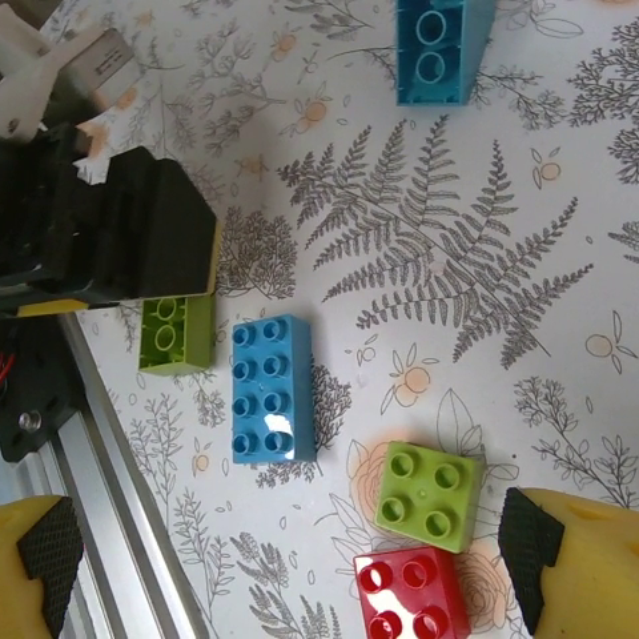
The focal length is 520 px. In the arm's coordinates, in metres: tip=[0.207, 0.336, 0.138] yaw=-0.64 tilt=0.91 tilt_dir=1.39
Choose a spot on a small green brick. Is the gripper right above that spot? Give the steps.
Small green brick: at (429, 495)
Going straight down, the gripper lands at: (437, 509)
Error right in the picture: about -0.002 m
Error up in the picture: about 0.005 m
Picture right, in the arm's axes = (cos(yaw), sin(yaw)) = (cos(-0.64), sin(-0.64)) = (0.802, -0.597)
Picture up, in the arm's axes = (-sin(yaw), cos(yaw)) = (0.597, 0.802)
Move = error right * picture right + error up * picture up = -0.002 * (0.802, -0.597) + 0.005 * (0.597, 0.802) = (0.001, 0.005) m
New position = tip + move = (0.207, 0.336) + (0.001, 0.005) = (0.208, 0.341) m
Length of the move = sqrt(0.001^2 + 0.005^2) = 0.005 m
Lined up (within 0.02 m)? 0.005 < 0.02, so yes
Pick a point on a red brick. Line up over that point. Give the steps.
Red brick: at (413, 595)
Going straight down, the gripper lands at: (437, 509)
Error right in the picture: about -0.011 m
Error up in the picture: about -0.028 m
Picture right, in the arm's axes = (cos(yaw), sin(yaw)) = (cos(-0.64), sin(-0.64)) = (0.802, -0.597)
Picture up, in the arm's axes = (-sin(yaw), cos(yaw)) = (0.597, 0.802)
Move = error right * picture right + error up * picture up = -0.011 * (0.802, -0.597) + (-0.028) * (0.597, 0.802) = (-0.026, -0.016) m
New position = tip + move = (0.207, 0.336) + (-0.026, -0.016) = (0.181, 0.320) m
Length of the move = sqrt((-0.026)^2 + (-0.016)^2) = 0.031 m
Lined up already (within 0.02 m)? 0.031 >= 0.02, so no
